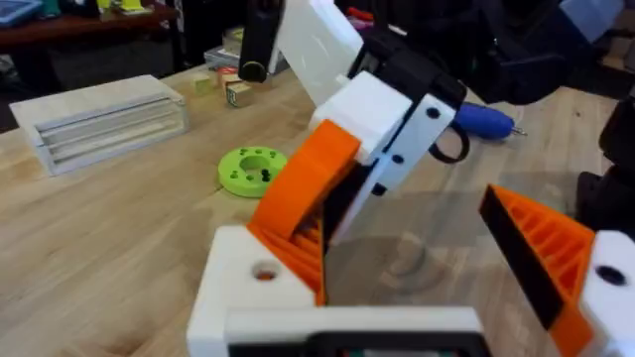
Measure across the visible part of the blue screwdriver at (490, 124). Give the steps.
Real span ≈ 4.7 cm
Edges: (487, 139), (495, 109)
Apparent span = √((495 - 487)² + (139 - 109)²) = 31 px
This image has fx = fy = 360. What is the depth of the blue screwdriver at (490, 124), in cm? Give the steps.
Depth = focal length × real span / apparent span = 360 × 4.7 / 31 = 54.6 cm
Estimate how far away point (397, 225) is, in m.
0.412
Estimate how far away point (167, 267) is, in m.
0.343
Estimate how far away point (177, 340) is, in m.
0.288
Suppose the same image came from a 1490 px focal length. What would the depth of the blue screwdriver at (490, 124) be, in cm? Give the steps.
Depth = focal length × real span / apparent span = 1490 × 4.7 / 31 = 225.9 cm
